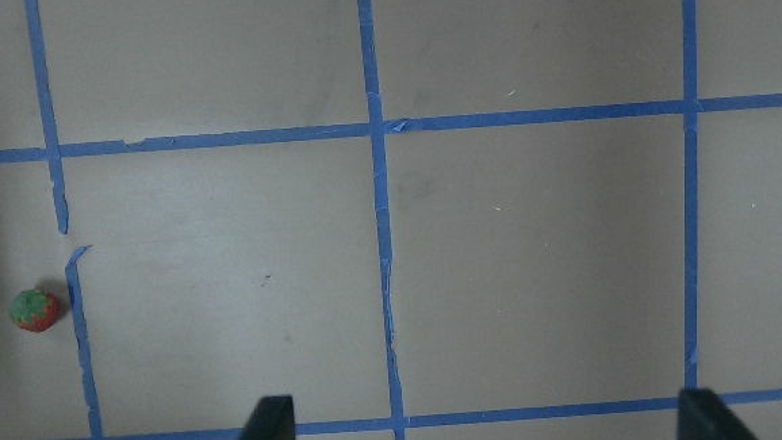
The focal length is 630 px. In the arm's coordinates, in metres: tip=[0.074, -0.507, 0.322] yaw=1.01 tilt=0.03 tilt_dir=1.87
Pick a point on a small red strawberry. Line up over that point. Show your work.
Small red strawberry: at (34, 310)
Spot straight below the gripper: (448, 221)
Gap right in the picture ≈ -0.306 m
Gap up in the picture ≈ -0.058 m
Picture right, in the arm's axes = (cos(yaw), sin(yaw)) = (cos(1.01), sin(1.01)) = (0.532, 0.847)
Picture up, in the arm's axes = (-sin(yaw), cos(yaw)) = (-0.847, 0.532)
Move = gap right × picture right + gap up × picture up = -0.306 × (0.532, 0.847) + (-0.058) × (-0.847, 0.532) = (-0.114, -0.290) m
New position = tip + move = (0.074, -0.507) + (-0.114, -0.290) = (-0.040, -0.797) m
Length of the move = √((-0.114)² + (-0.290)²) = 0.312 m
Lined up already (within 0.02 m)? 0.312 ≥ 0.02, so no
